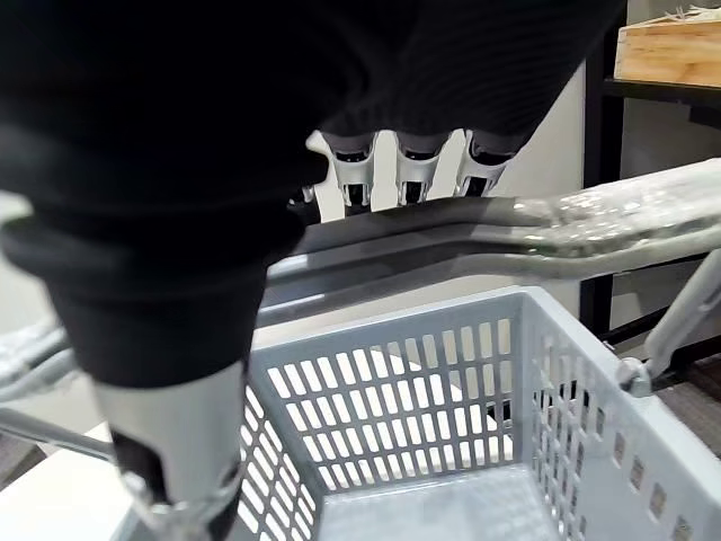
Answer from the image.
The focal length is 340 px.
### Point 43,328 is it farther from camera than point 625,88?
No.

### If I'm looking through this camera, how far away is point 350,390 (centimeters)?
31.1cm.

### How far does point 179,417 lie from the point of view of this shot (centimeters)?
6.4cm.

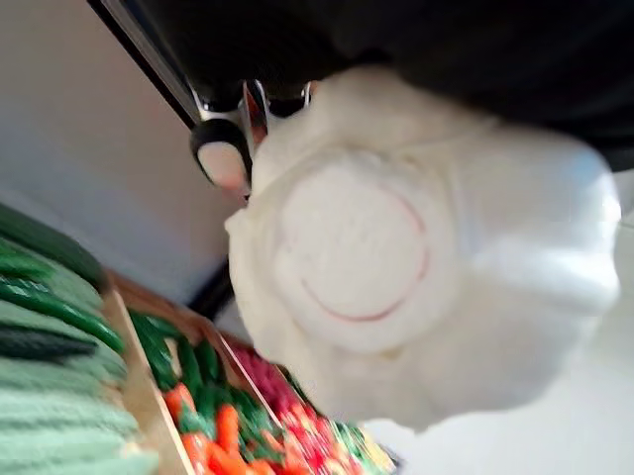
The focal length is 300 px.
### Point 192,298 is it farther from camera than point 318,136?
Yes.

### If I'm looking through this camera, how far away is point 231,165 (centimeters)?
10.8cm.

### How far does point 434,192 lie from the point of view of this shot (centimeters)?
6.6cm.

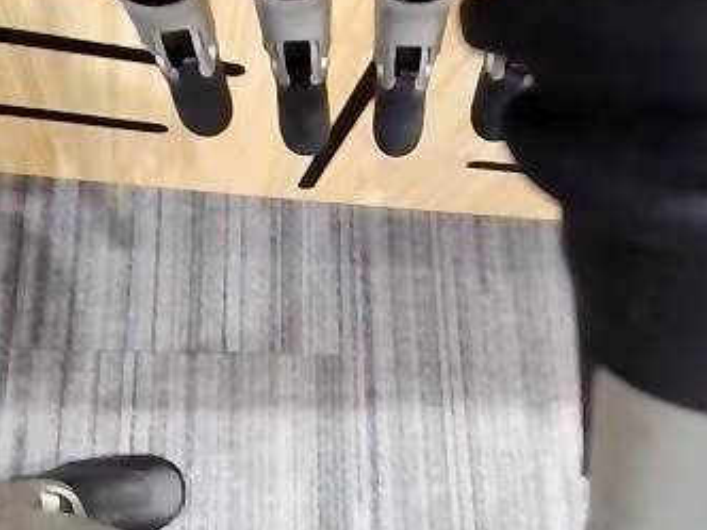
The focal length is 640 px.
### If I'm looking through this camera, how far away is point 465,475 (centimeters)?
62.1cm.

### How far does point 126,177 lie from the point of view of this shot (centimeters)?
58.6cm.

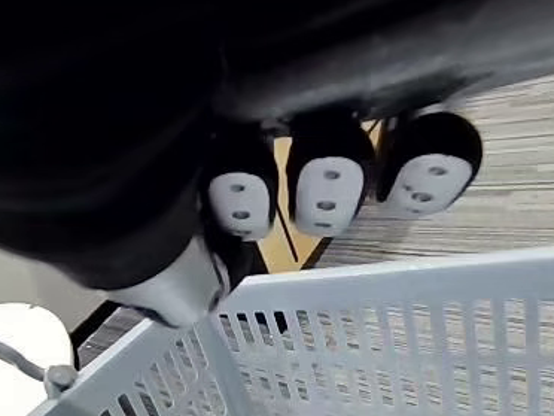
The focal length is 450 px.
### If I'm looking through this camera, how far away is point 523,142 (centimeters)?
142.3cm.

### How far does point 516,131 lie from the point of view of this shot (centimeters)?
148.6cm.

